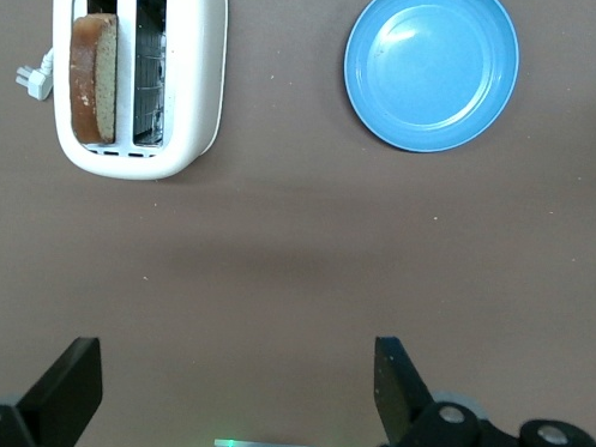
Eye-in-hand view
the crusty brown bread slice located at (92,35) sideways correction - 4.8 inches to the left
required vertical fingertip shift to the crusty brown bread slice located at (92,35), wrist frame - 5.8 inches up
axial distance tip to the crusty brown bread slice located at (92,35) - 7.6 inches
